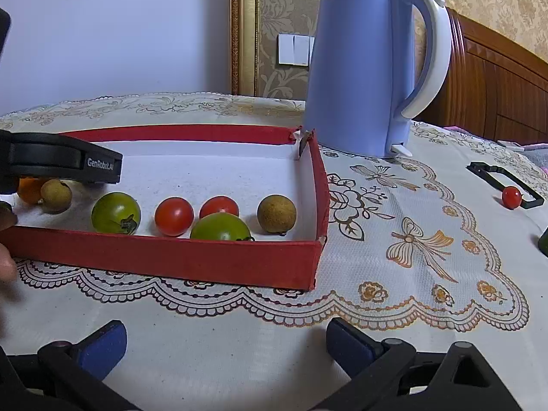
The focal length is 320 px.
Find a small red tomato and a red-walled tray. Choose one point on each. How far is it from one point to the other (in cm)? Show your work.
Small red tomato: pixel (174, 215), depth ≈ 21.1 cm
Red-walled tray: pixel (274, 261), depth ≈ 16.8 cm
Offset across the image ≈ 6.6 cm
Depth offset = 21.1 − 16.8 = 4.3 cm
Distance = √(offset across the image² + depth offset²) = √(6.6² + 4.3²) = 7.9 cm
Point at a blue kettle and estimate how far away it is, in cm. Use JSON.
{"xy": [365, 97], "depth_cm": 31.5}
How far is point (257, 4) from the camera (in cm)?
67.4
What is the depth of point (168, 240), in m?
0.17
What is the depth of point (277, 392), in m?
0.13
